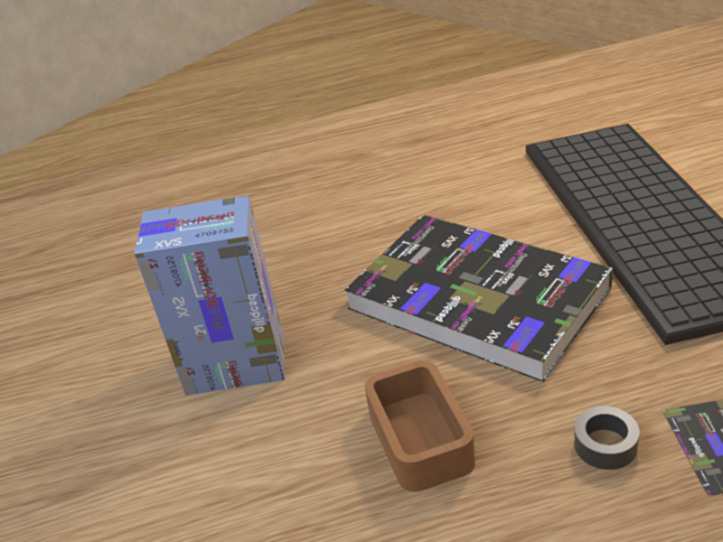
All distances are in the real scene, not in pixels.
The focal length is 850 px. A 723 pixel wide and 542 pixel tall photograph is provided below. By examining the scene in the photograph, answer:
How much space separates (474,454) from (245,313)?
0.22 metres

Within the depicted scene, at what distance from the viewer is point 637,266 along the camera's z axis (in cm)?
80.6

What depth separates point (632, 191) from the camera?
90.5cm

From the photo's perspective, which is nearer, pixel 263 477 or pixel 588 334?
pixel 263 477

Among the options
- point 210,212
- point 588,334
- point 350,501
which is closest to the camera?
point 350,501

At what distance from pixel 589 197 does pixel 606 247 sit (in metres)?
0.09

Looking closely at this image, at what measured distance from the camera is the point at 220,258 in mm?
682

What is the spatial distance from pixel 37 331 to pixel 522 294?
490 millimetres

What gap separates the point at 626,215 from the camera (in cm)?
87.3

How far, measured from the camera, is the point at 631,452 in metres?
0.64

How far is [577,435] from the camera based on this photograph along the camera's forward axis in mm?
653

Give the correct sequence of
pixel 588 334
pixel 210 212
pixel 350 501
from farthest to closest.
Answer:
pixel 588 334
pixel 210 212
pixel 350 501

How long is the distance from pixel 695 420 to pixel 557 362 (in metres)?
0.12

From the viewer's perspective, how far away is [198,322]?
719 millimetres

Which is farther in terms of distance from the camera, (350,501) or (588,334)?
(588,334)

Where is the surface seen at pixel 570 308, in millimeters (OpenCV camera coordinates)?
(187, 34, 761)

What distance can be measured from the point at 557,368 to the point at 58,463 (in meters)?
0.43

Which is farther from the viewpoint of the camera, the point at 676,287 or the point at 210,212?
the point at 676,287

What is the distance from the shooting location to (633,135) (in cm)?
99.5

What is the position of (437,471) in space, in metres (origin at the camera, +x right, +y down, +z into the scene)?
(0.058, 0.153, 0.647)

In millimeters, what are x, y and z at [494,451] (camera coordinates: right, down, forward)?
(106, 143, 675)

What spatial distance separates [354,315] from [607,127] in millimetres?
419

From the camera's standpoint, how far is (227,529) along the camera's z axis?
64.8cm
